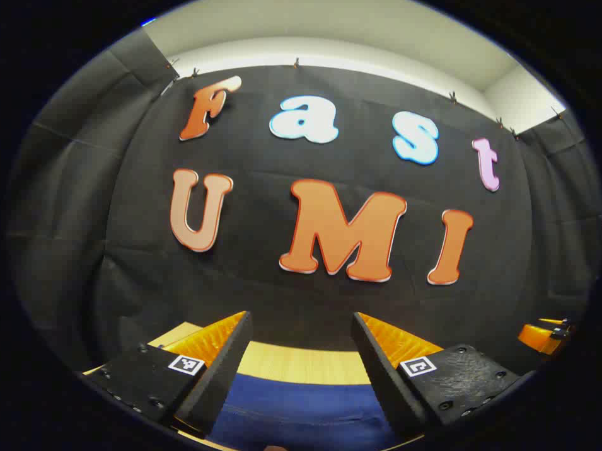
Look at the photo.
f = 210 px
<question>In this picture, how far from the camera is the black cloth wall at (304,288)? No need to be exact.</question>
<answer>Around 69cm.</answer>
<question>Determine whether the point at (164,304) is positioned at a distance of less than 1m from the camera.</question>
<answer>Yes.</answer>
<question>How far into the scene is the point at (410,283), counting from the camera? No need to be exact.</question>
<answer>Around 61cm.</answer>
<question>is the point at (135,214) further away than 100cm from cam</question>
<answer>No.</answer>
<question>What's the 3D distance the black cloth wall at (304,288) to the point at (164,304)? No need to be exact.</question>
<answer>Around 64cm.</answer>
